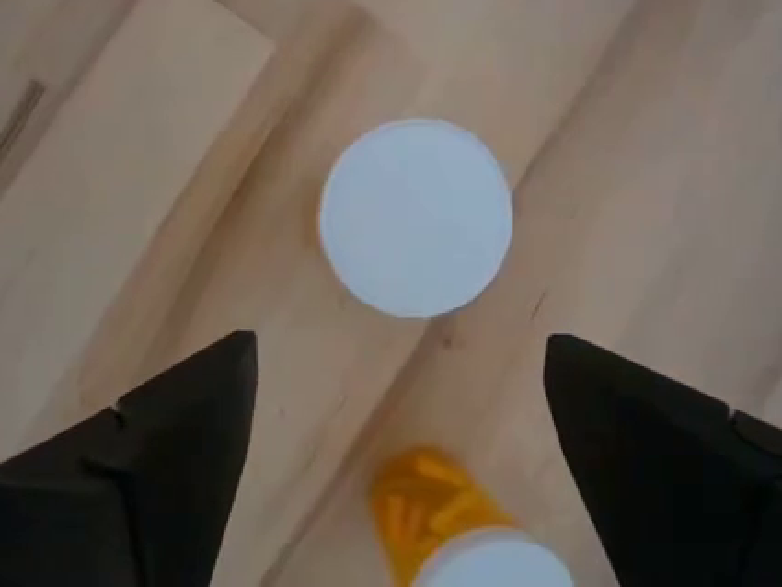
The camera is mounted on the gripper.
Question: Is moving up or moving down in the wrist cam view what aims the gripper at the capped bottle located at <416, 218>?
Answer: up

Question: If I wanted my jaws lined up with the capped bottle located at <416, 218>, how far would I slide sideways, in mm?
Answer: 4 right

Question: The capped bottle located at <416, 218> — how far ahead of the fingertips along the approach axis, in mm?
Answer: 31

